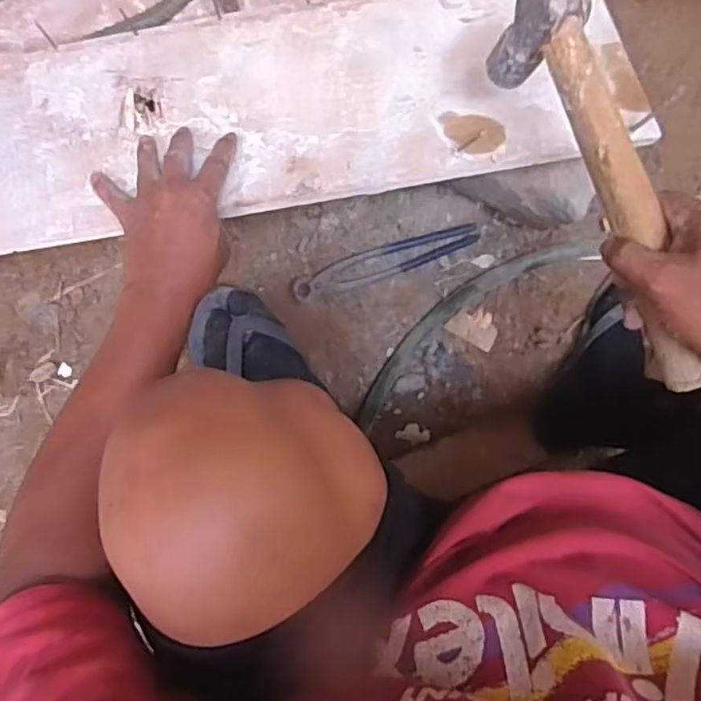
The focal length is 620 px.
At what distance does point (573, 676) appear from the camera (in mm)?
284

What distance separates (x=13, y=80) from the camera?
584 mm

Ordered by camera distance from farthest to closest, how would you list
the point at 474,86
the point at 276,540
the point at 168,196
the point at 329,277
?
the point at 329,277 → the point at 474,86 → the point at 168,196 → the point at 276,540

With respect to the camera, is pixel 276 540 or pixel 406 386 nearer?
pixel 276 540

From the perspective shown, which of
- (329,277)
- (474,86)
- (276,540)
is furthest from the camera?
(329,277)

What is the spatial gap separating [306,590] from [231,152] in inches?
14.75

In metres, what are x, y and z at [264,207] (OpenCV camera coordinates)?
(-0.072, -0.116, 0.514)

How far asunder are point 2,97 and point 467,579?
1.901ft

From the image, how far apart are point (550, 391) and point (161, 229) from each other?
1.754ft

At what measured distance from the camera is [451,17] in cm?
58.6

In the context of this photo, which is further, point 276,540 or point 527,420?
point 527,420

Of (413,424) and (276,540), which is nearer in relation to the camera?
(276,540)

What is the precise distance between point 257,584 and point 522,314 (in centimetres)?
59.9

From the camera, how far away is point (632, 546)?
0.38 m

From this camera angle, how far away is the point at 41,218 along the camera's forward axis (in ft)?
1.69

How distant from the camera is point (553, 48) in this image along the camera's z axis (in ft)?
1.38

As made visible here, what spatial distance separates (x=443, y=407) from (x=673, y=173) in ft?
1.28

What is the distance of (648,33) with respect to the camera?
72.3 cm

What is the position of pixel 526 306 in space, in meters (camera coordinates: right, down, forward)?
(0.221, -0.053, 0.794)

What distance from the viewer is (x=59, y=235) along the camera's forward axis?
0.51 metres

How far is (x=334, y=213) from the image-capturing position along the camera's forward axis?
0.72 meters

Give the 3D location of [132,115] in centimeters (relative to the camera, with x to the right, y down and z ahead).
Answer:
(-19.2, -20.5, 54.5)

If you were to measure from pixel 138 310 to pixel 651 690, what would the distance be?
0.38 m
